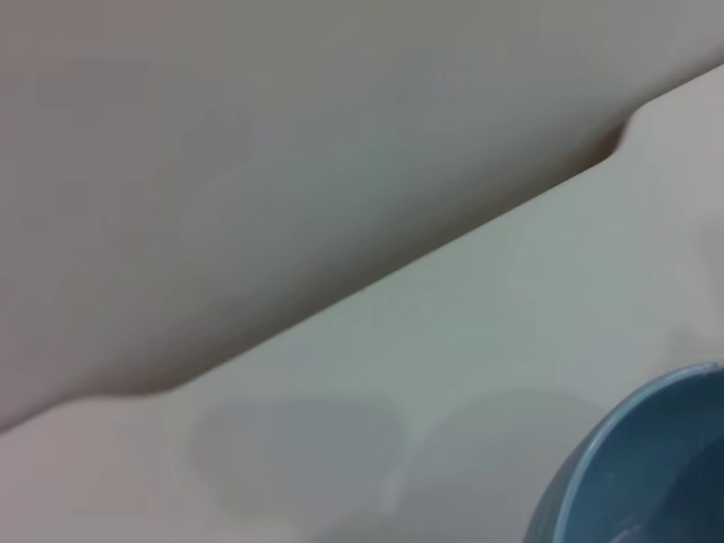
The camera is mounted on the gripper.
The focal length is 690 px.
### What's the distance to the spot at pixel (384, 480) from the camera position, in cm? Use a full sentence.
The z-distance from the camera to the spot at pixel (384, 480) is 34.5 cm.

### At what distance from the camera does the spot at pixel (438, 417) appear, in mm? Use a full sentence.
The spot at pixel (438, 417) lies at roughly 361 mm from the camera.

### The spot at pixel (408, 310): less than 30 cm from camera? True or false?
False

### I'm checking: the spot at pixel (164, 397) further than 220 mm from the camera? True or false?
True

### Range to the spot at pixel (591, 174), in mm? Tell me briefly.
The spot at pixel (591, 174) sits 452 mm from the camera.

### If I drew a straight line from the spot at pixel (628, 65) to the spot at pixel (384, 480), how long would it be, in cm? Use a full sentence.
The real-world distance between the spot at pixel (628, 65) and the spot at pixel (384, 480) is approximately 31.5 cm.

